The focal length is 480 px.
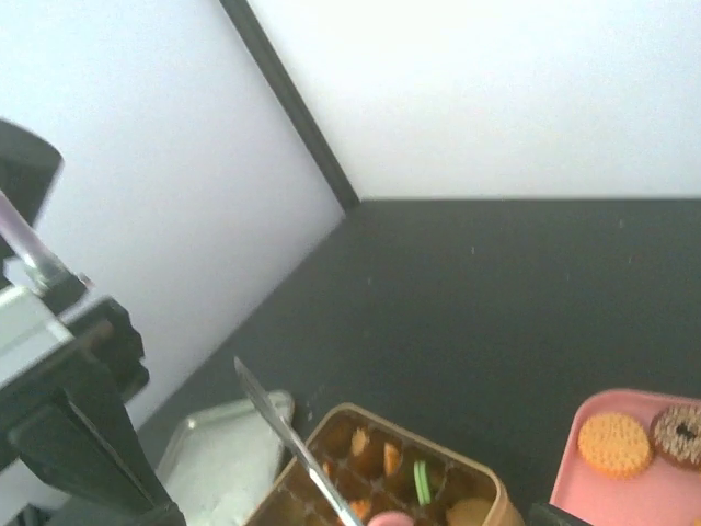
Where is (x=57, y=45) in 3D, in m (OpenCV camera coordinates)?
(-0.396, -0.294, 0.634)

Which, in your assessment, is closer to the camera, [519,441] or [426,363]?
[519,441]

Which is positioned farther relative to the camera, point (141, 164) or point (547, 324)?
point (141, 164)

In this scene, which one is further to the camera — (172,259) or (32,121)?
(172,259)

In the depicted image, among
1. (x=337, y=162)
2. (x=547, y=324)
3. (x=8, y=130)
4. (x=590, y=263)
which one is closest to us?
(x=8, y=130)

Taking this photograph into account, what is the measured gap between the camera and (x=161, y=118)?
0.730 m

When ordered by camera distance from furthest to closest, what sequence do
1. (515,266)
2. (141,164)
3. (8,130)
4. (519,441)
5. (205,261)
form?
(205,261), (141,164), (515,266), (519,441), (8,130)

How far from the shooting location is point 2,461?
0.191 m

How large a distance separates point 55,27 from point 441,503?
0.734 meters

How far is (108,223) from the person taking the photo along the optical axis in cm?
69.7

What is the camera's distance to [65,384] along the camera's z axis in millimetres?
200

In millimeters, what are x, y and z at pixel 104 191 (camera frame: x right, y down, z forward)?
(-360, -105, 689)

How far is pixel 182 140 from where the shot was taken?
755mm

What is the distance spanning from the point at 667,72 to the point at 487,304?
28.7 cm

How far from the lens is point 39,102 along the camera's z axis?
0.628 meters

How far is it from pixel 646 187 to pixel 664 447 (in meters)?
0.340

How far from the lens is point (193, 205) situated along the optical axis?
2.545 feet

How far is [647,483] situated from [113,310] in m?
0.356

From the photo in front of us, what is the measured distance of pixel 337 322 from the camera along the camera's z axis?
64.6cm

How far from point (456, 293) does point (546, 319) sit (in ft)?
0.400

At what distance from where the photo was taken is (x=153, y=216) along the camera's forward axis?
2.422 ft

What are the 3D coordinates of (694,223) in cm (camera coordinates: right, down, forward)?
(34.9, -4.1, 47.8)

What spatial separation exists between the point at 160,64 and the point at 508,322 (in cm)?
62.7
